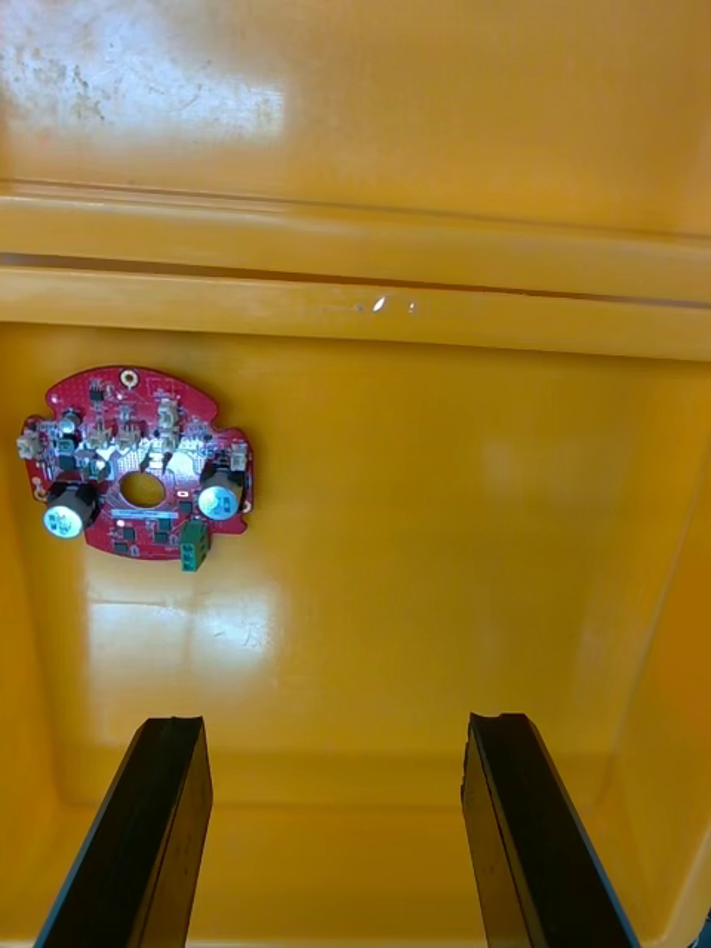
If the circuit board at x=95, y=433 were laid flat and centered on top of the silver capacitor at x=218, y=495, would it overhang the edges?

yes

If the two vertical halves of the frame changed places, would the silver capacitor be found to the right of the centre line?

yes

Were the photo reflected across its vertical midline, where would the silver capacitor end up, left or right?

right

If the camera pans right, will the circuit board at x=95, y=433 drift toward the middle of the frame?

no

